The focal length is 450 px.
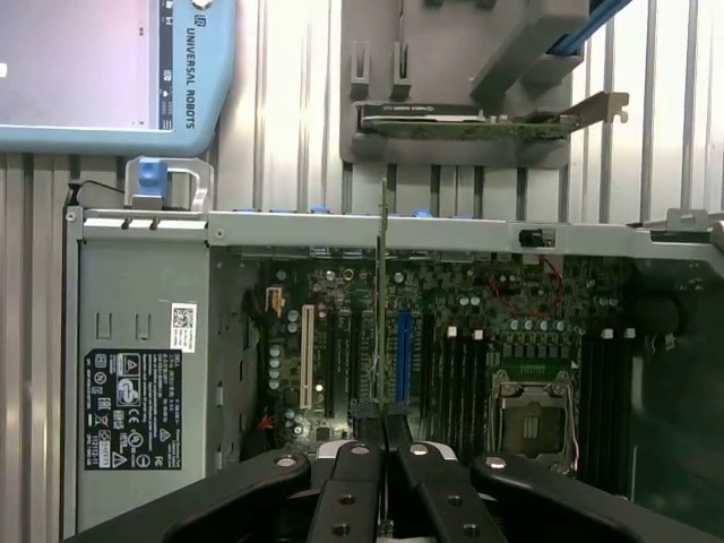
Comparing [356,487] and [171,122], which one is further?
[171,122]

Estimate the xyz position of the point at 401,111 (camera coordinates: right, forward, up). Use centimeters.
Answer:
(2.9, 32.1, 12.0)

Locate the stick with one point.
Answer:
[382, 284]

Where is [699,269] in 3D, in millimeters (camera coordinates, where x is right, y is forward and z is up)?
(215, 279, 4)

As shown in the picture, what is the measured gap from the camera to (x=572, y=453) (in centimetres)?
39.1

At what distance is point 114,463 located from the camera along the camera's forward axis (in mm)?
231

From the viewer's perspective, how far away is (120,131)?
0.36m

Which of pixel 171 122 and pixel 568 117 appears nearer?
pixel 568 117

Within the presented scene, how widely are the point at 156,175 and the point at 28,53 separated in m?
0.24

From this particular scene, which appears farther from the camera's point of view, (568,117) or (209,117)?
(209,117)

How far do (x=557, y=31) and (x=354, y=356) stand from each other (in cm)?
27.4

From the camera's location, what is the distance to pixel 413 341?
38.6 centimetres

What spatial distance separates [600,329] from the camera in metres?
0.39

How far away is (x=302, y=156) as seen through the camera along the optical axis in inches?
15.56

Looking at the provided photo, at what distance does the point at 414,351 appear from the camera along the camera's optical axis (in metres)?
0.39

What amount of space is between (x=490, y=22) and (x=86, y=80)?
1.142 feet

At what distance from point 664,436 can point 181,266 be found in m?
0.39

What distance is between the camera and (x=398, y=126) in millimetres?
329
